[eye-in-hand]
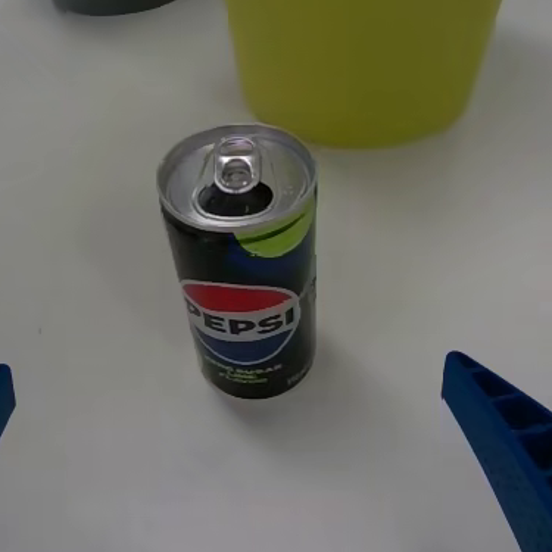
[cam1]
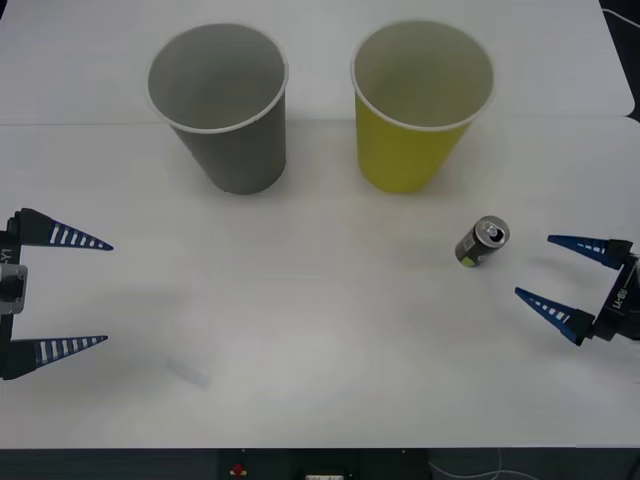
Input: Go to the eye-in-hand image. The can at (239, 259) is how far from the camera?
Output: 17.8 cm
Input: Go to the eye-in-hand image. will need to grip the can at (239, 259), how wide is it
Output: 4.8 cm
